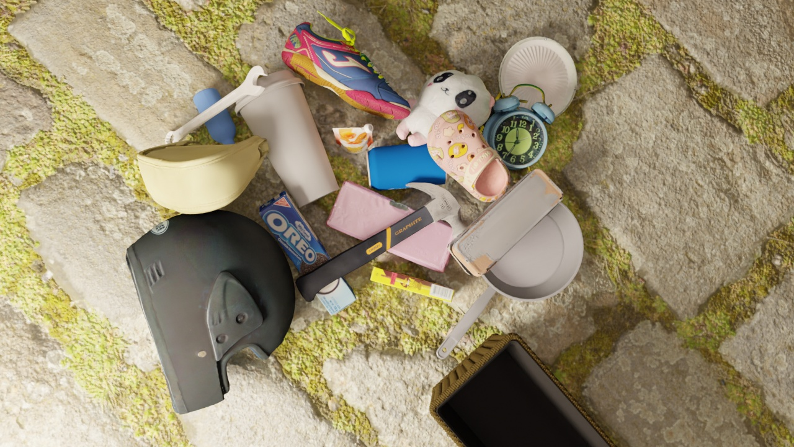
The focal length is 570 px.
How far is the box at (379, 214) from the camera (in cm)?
102.6
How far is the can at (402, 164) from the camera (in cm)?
102.9
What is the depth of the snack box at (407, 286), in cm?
102.3
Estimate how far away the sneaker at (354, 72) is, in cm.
97.5
